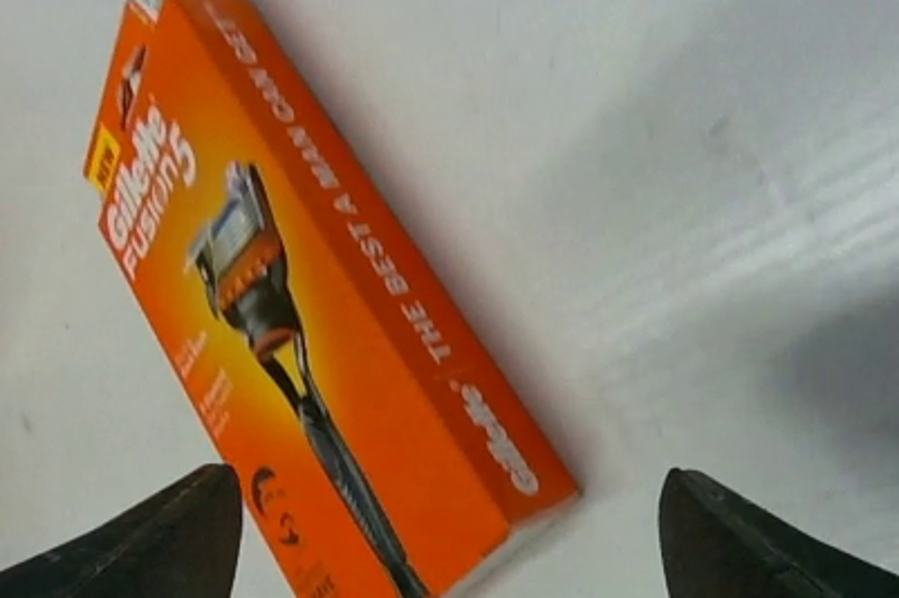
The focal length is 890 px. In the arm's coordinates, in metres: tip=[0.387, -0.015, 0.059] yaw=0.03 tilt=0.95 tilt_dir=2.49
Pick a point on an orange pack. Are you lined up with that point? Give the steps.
Orange pack: at (393, 460)
Spot straight below the gripper: (636, 391)
Error right in the picture ~ -0.049 m
Error up in the picture ~ -0.025 m
Picture right, in the arm's axes = (cos(yaw), sin(yaw)) = (cos(0.03), sin(0.03)) = (1.000, 0.030)
Picture up, in the arm's axes = (-sin(yaw), cos(yaw)) = (-0.030, 1.000)
Move = error right * picture right + error up * picture up = -0.049 * (1.000, 0.030) + (-0.025) * (-0.030, 1.000) = (-0.048, -0.026) m
Goal = tip + move = (0.387, -0.015) + (-0.048, -0.026) = (0.339, -0.041) m
Length of the move = sqrt((-0.048)**2 + (-0.026)**2) = 0.055 m
Lined up (within 0.02 m)? 0.055 >= 0.02, so no
